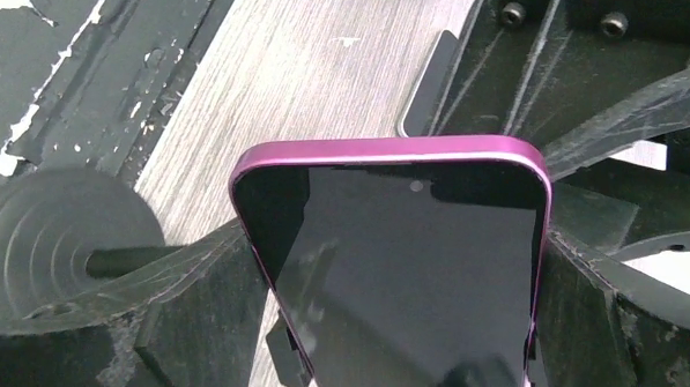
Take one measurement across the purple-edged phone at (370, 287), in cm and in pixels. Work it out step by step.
True size ≈ 6.7 cm
Endpoints: (272, 287), (535, 287)
Size in pixels = 535 - 272 = 263 px
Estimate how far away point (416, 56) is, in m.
0.52
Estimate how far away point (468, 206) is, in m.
0.11
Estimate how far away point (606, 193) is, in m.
0.18
